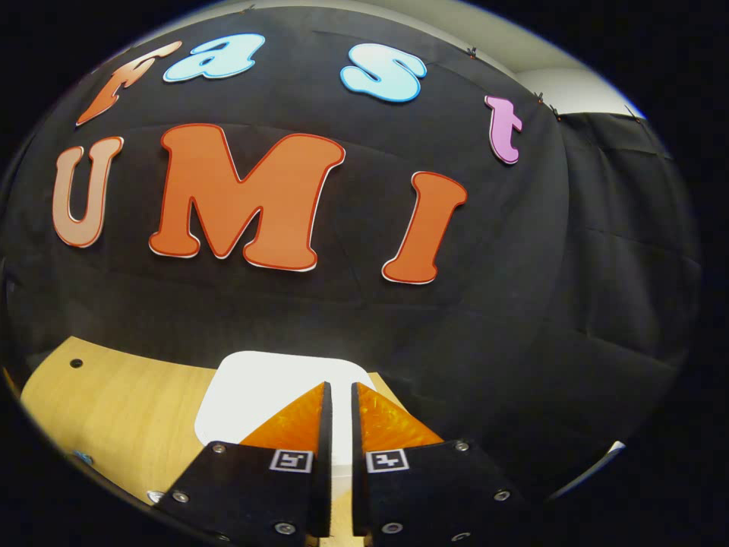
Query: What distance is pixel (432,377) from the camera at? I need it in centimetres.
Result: 75.3 cm.
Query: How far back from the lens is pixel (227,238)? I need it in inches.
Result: 17.0 in.
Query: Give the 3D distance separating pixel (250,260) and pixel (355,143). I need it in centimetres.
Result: 34.8 cm.
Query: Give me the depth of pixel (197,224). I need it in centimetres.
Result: 39.7 cm.
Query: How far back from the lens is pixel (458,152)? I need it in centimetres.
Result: 49.7 cm.
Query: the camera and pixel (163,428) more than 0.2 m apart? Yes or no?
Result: Yes.
